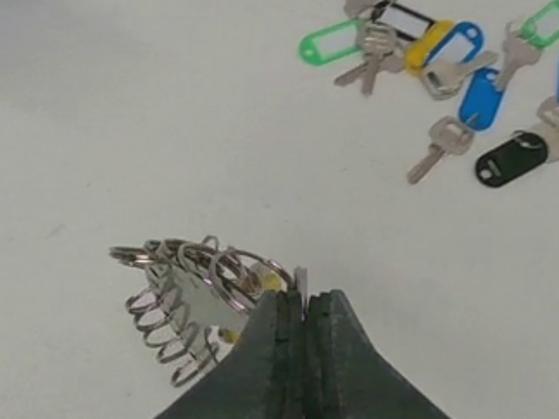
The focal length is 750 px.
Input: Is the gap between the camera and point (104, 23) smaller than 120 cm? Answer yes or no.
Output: yes
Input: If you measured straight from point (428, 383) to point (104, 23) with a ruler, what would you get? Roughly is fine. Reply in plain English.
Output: Going straight from point (428, 383) to point (104, 23) covers 31 cm.
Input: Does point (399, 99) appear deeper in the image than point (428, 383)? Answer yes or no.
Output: yes
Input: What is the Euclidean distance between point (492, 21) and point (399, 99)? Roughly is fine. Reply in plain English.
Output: As the crow flies, point (492, 21) to point (399, 99) is 9 cm.
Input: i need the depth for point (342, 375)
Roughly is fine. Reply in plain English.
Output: Judging by eye, point (342, 375) is 10 cm from the camera.
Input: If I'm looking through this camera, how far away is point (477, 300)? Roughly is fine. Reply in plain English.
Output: The distance between the lens and point (477, 300) is 40 cm.
